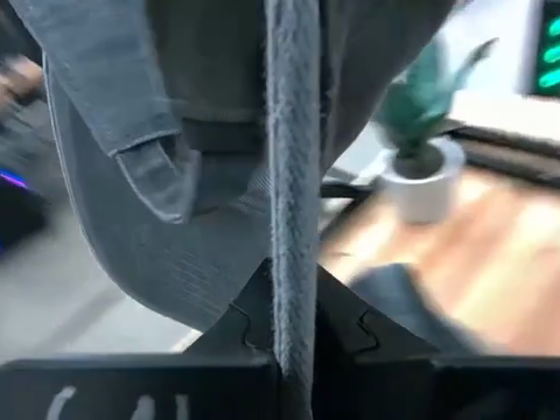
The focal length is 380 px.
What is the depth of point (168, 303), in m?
0.18
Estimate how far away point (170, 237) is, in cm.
16.5
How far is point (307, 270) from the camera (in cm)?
6.4
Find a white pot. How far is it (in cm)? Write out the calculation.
Location: (424, 197)
Opposite edges: (387, 194), (459, 173)
Size in the image = sqrt((459 - 387)^2 + (194 - 173)^2) = 75 px
Actual size ≈ 9.5 cm
Distance = focal length * actual size / size in the image = 380 * 9.5 / 75 = 48.1 cm
